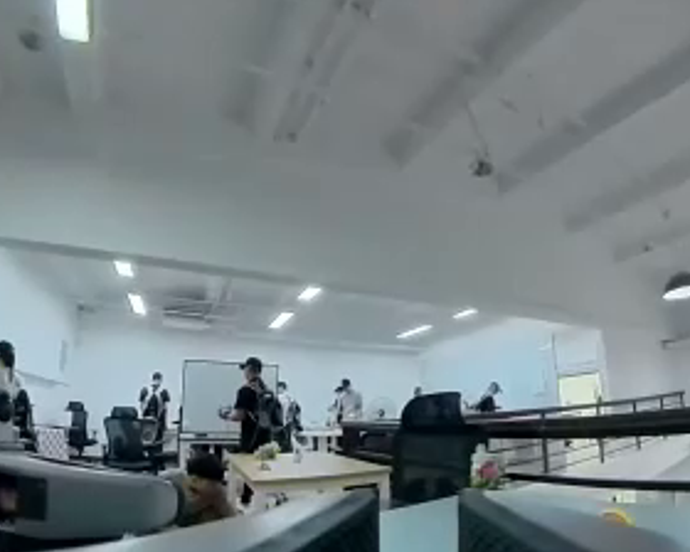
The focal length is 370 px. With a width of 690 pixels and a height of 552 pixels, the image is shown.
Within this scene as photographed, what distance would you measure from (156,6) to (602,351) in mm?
6009

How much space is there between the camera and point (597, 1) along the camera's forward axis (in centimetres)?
177.3

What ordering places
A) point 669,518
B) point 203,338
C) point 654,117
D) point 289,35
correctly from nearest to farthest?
1. point 669,518
2. point 289,35
3. point 654,117
4. point 203,338

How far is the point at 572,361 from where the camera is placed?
14.847 feet

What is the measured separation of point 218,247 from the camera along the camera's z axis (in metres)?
2.856

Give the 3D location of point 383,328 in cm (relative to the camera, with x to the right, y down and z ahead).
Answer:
(56.6, 80.4, 555.9)

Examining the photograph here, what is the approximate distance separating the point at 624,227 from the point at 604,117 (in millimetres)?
2166

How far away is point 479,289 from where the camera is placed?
373.8 cm

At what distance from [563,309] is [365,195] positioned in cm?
289.0

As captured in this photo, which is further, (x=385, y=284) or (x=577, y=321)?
(x=577, y=321)

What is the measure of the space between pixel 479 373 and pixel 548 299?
1.651m

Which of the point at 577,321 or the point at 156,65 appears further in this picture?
the point at 577,321

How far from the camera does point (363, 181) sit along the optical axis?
350.4 cm

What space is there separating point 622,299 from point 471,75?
4.376 m

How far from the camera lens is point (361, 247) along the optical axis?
3330 mm

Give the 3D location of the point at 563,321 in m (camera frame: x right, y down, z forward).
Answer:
(2.837, 0.582, 4.285)

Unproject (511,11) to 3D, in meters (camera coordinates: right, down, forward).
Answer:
(1.058, -1.859, 2.104)

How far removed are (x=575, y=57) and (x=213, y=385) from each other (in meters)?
4.923

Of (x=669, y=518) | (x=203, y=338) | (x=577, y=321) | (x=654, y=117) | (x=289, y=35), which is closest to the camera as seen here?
(x=669, y=518)

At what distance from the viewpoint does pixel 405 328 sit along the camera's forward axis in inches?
215.43

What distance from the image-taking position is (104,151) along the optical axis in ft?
8.866

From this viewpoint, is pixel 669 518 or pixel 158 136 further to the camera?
pixel 158 136

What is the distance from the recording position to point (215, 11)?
215.9cm
